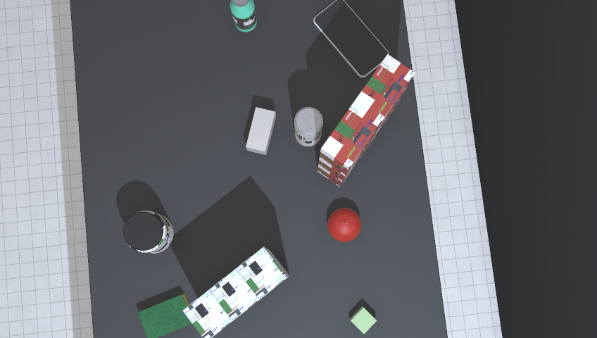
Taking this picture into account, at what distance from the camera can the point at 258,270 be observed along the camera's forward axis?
1220 mm

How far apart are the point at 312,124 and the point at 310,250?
0.860ft

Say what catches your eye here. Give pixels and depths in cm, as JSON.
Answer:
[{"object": "cube", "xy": [362, 320], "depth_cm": 139.9}, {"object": "box", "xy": [363, 120], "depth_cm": 119.3}]

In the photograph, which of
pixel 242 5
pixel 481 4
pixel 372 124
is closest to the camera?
pixel 372 124

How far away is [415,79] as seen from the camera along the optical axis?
2.179 metres

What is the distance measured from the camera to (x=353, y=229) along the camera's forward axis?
1.402m

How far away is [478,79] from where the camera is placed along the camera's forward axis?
6.691 feet

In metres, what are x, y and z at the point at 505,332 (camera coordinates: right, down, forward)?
(0.571, 0.448, 2.036)

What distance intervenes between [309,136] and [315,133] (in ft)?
0.066

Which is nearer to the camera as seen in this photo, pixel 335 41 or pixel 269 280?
pixel 269 280

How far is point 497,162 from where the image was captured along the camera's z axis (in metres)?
1.939

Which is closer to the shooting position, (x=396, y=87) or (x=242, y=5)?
(x=396, y=87)

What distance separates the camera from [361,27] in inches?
59.19

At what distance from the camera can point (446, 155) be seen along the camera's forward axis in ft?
7.051

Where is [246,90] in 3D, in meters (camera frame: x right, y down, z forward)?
(-0.106, -0.159, 1.495)

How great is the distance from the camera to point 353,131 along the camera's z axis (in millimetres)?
1191

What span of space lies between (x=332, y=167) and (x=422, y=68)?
988 mm

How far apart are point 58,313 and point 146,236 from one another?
896 mm
